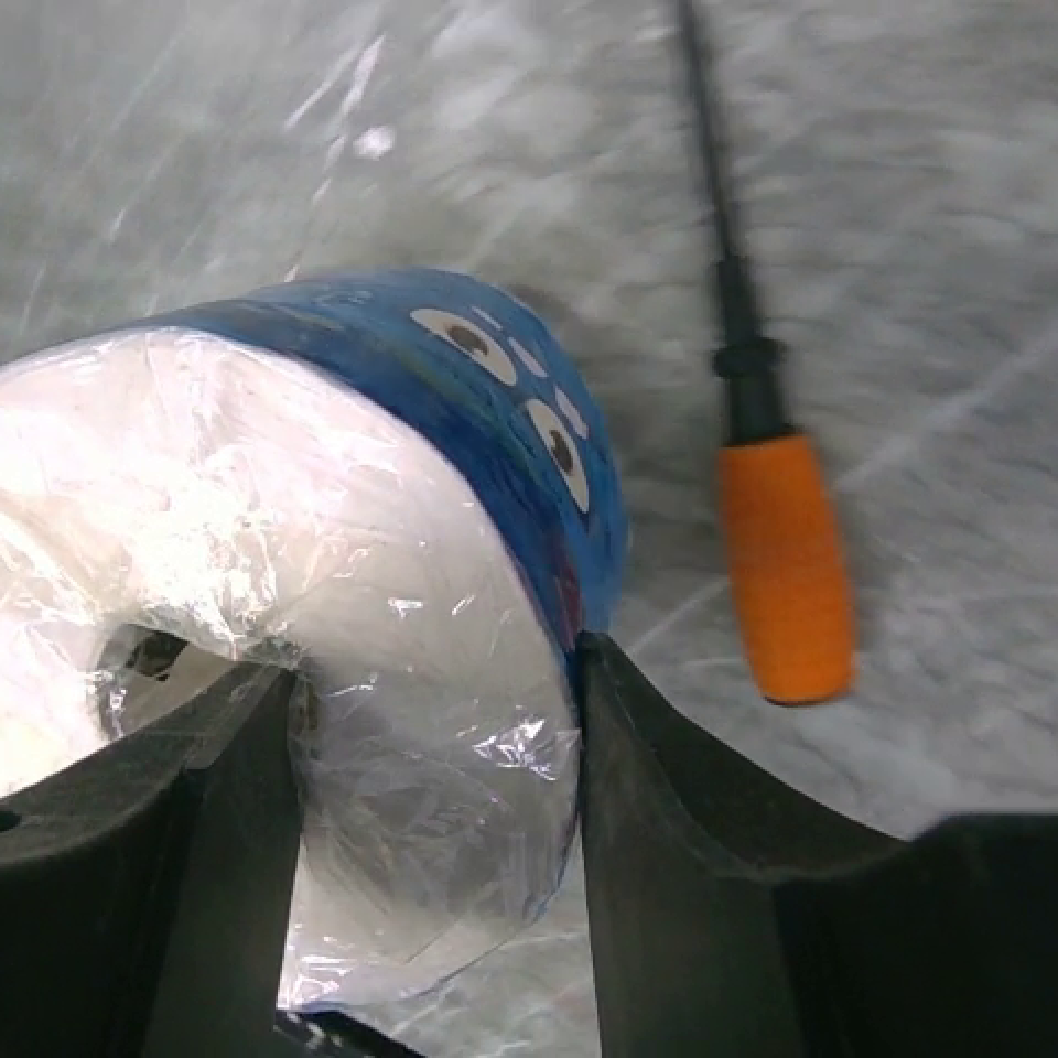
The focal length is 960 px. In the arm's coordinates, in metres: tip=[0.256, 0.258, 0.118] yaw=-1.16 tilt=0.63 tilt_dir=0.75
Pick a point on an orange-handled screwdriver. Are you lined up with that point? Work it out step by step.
Orange-handled screwdriver: pixel (790, 585)
Where the gripper would land if it went straight down: (443, 644)
Error right in the image ~ 0.058 m
Error up in the image ~ -0.014 m, after correcting for the viewing angle (in raw pixels, the point is above the landing spot)
Image right, in the arm's axes = (cos(yaw), sin(yaw)) = (cos(-1.16), sin(-1.16)) = (0.399, -0.917)
Image up, in the arm's axes = (-sin(yaw), cos(yaw)) = (0.917, 0.399)
Move = error right * image right + error up * image up = 0.058 * (0.399, -0.917) + (-0.014) * (0.917, 0.399) = (0.010, -0.059) m
Target = tip + move = (0.256, 0.258) + (0.010, -0.059) = (0.266, 0.199) m
Distance to move = sqrt(0.010**2 + (-0.059)**2) = 0.060 m
Lined up (within 0.02 m)? 0.060 >= 0.02, so no
